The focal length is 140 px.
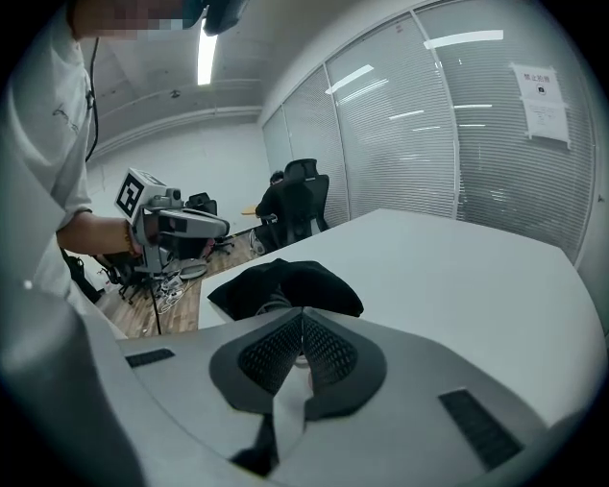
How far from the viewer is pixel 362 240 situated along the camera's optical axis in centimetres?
49.9

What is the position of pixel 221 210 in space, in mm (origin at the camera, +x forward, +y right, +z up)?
(2750, -1728, 673)

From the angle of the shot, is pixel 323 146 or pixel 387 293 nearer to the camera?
pixel 387 293

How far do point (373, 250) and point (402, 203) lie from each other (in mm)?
990

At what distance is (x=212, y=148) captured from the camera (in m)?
2.370

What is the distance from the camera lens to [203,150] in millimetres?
2296

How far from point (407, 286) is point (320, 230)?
1.075 meters

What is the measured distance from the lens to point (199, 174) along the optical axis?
2387mm

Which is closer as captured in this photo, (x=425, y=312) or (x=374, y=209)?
(x=425, y=312)

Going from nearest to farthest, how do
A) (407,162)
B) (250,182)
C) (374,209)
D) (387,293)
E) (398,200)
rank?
1. (387,293)
2. (407,162)
3. (398,200)
4. (374,209)
5. (250,182)

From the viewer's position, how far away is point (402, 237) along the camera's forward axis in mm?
454

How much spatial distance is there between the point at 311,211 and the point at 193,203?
1.746m

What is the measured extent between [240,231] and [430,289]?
3268mm

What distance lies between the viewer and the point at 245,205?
115.72 inches

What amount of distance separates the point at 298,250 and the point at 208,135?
11.291 ft

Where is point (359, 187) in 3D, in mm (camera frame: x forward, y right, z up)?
(1399, 574, 578)

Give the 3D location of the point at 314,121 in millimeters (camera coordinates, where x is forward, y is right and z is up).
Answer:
(1499, 124, 1531)

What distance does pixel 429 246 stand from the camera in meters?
0.370

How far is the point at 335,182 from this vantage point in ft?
5.341

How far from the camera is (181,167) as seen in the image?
7.158 feet

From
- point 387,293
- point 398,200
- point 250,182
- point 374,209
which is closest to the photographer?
point 387,293

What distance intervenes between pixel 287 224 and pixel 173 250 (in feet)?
3.524

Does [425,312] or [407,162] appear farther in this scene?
[407,162]
